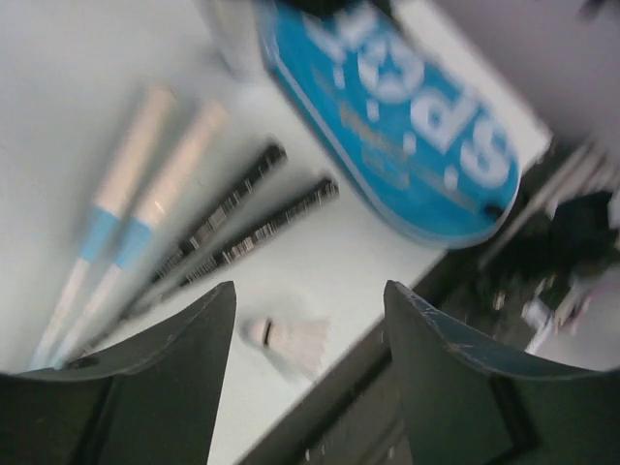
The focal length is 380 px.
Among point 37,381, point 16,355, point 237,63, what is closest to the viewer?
point 37,381

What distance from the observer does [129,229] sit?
363mm

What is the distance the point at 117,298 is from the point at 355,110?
0.356m

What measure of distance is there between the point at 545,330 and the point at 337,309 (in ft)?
0.972

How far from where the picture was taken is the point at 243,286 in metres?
0.402

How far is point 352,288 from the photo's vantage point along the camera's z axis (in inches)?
17.29

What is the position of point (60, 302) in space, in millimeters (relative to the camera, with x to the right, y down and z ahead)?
(-232, 62, 344)

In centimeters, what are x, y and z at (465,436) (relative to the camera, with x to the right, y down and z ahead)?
(3.1, 4.0, 7.6)

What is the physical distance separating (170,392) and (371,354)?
14.30 inches

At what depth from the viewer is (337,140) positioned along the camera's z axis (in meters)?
0.477

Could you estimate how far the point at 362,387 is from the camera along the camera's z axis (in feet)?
1.337

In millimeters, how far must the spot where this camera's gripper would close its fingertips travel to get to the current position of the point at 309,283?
278

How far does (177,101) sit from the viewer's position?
0.443 metres

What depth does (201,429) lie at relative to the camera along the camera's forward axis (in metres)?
0.109

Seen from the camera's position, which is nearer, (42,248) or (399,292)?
(399,292)

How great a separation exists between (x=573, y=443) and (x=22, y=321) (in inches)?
16.17

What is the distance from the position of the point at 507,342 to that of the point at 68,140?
559mm

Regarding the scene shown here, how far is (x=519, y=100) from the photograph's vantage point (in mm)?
641

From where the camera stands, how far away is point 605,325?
0.548m

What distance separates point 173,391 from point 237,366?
306 millimetres

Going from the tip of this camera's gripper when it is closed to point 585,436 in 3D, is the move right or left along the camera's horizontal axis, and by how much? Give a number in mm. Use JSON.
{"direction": "right", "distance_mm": 36}

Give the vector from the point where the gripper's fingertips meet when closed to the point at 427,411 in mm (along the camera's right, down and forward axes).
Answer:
(32, 29, -50)

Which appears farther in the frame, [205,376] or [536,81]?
[536,81]

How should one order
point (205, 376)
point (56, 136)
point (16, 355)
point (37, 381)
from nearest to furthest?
point (37, 381) < point (205, 376) < point (16, 355) < point (56, 136)

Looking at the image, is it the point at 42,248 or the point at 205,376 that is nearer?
the point at 205,376

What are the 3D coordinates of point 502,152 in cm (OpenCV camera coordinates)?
(26.9, -11.8, 53.5)

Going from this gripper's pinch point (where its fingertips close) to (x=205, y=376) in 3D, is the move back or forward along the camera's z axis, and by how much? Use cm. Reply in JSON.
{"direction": "back", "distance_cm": 3.5}
